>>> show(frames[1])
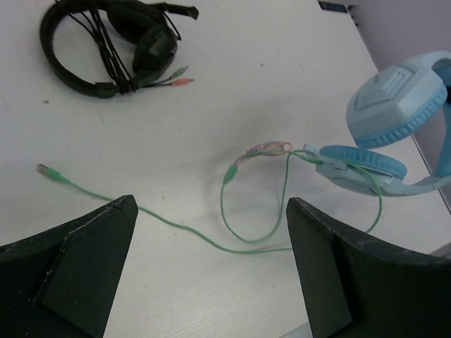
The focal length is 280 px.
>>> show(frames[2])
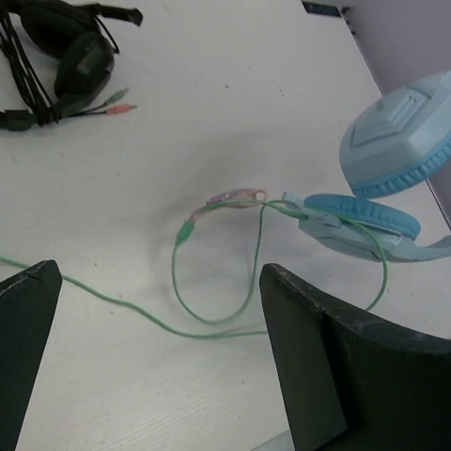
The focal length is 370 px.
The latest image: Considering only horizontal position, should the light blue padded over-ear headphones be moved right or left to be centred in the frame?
left
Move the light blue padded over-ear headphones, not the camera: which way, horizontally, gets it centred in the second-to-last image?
left
